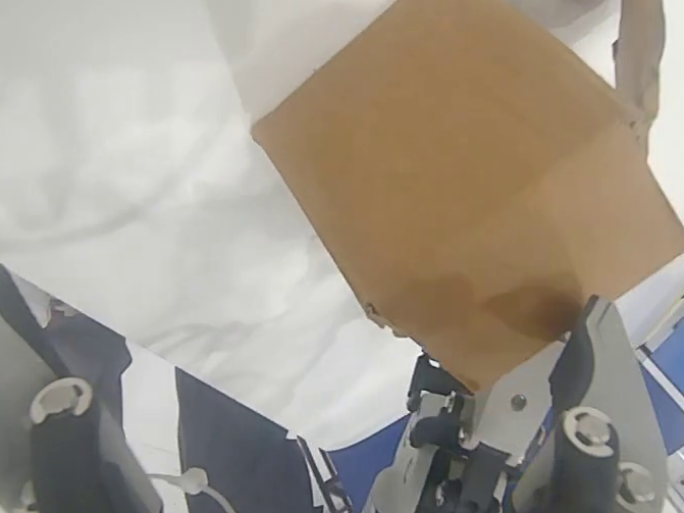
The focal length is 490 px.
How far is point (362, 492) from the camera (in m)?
0.58
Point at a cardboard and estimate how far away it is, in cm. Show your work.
Position in the image: (478, 185)
Edges: (337, 263), (603, 80)
Size in pixels = sqrt((603 - 337)**2 + (263 - 80)**2) = 323 px
Actual size ~ 8.4 cm
Distance = focal length * actual size / size in pixels = 490 * 8.4 / 323 = 12.7 cm
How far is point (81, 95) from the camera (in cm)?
13.2
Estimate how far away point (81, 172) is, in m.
0.15
